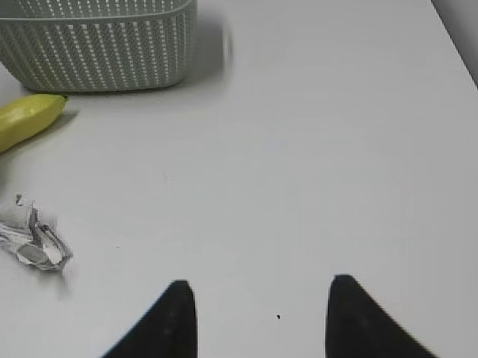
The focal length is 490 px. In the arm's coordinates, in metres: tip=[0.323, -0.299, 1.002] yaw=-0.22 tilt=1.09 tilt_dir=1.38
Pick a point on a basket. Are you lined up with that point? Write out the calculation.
Basket: pixel (62, 41)
Where the gripper would land if lowered vertically: below the picture
Offset right in the picture ≈ -0.182 m
Offset up in the picture ≈ 0.345 m
Picture right, in the arm's axes = (cos(yaw), sin(yaw)) = (cos(-0.22), sin(-0.22)) = (0.976, -0.218)
Picture up, in the arm's axes = (-sin(yaw), cos(yaw)) = (0.218, 0.976)
Move = offset right * picture right + offset up * picture up = -0.182 * (0.976, -0.218) + 0.345 * (0.218, 0.976) = (-0.102, 0.376) m
New position = tip + move = (0.323, -0.299) + (-0.102, 0.376) = (0.221, 0.077) m
Length of the move = sqrt((-0.102)^2 + 0.376^2) = 0.390 m
Lined up (within 0.02 m)? 0.390 >= 0.02, so no
